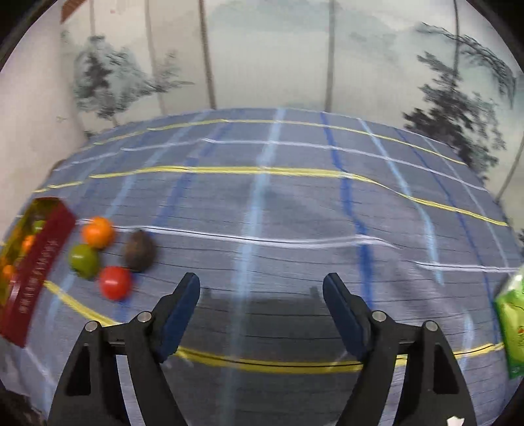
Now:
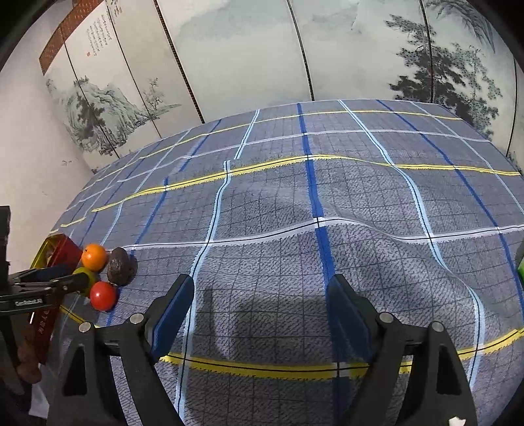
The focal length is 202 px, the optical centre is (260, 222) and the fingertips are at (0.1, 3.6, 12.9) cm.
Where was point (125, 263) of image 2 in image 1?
[147, 247]
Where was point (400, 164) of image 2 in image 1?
[415, 198]
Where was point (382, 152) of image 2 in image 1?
[401, 183]
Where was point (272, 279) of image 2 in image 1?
[318, 284]
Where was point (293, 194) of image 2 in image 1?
[331, 207]
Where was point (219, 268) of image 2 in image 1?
[265, 268]
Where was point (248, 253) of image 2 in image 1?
[293, 257]
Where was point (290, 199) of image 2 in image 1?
[329, 211]
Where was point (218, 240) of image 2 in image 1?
[260, 239]
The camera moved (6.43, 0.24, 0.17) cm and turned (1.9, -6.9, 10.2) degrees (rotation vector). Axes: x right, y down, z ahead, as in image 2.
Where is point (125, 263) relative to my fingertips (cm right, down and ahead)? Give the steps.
Same point in image 1: (147, 247)
Lens distortion: too large to triangulate
Depth ~ 16.9 cm
Right of the camera ~ -13.8 cm
Down from the camera ~ 4.2 cm
From the fingertips = (right, down, depth) - fingertips = (-13.8, 4.2, 16.9) - (0.1, 3.6, 12.9) = (-13.9, 0.6, 4.0) cm
Between the fingers? no
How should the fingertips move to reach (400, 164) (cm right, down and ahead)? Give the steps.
Same point in image 1: (415, 198)
Lens distortion: too large to triangulate
Depth ~ 19.1 cm
Right of the camera ~ 16.6 cm
Down from the camera ~ -6.8 cm
From the fingertips = (right, down, depth) - fingertips = (16.6, -6.8, 19.1) - (0.1, 3.6, 12.9) = (16.5, -10.4, 6.2) cm
Between the fingers? no
